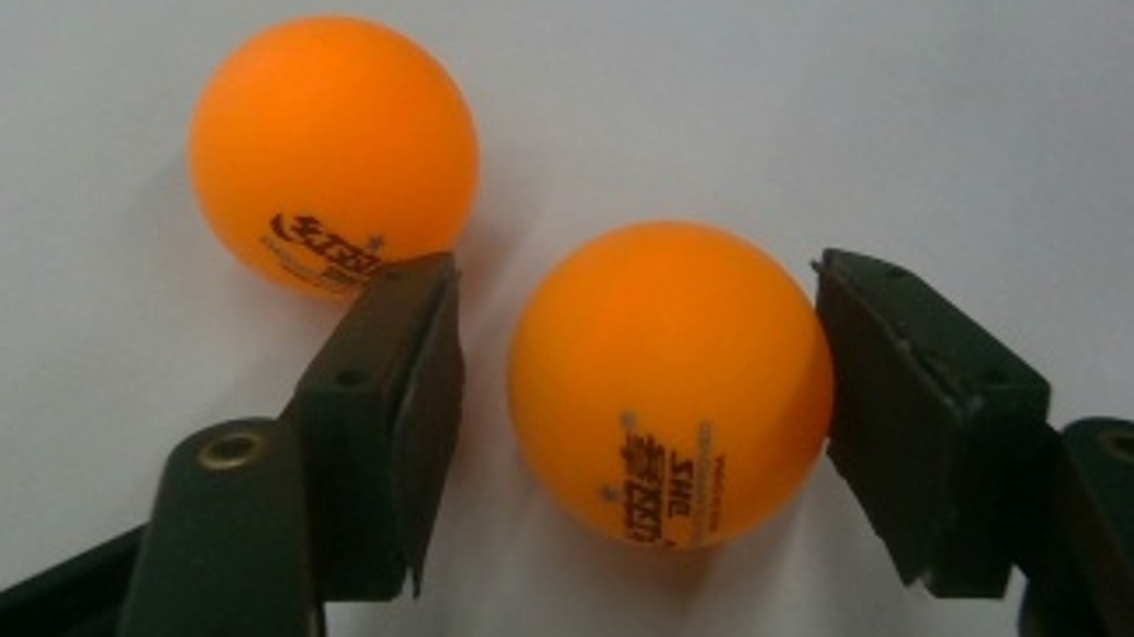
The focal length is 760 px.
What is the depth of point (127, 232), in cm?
12.4
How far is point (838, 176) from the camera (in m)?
0.148
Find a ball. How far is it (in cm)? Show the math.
Pixel: (334, 159)
Opposite edges: (205, 209), (459, 91)
Apparent span = √((459 − 205)² + (209 − 91)²) = 280 px
Real span ≈ 3.7 cm
Distance = focal length × real span ÷ apparent span = 760 × 3.7 ÷ 280 = 10.0 cm
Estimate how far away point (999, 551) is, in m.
0.069
